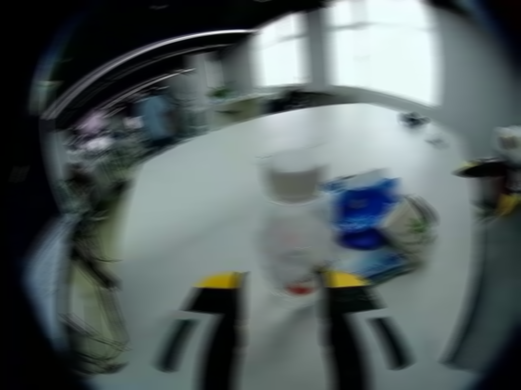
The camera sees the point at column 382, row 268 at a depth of 18.4 cm.
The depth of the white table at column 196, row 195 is 38.7 cm.
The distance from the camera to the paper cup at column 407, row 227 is 17.4 cm.
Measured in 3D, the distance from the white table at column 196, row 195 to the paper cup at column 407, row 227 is 42.7 cm.
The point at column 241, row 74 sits 407.0 cm from the camera.
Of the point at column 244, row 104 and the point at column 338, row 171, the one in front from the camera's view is the point at column 338, row 171.
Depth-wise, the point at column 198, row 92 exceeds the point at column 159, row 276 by 398.3 cm.
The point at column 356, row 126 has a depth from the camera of 72.3 cm.
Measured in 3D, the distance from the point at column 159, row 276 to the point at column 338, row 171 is 44.3 cm.
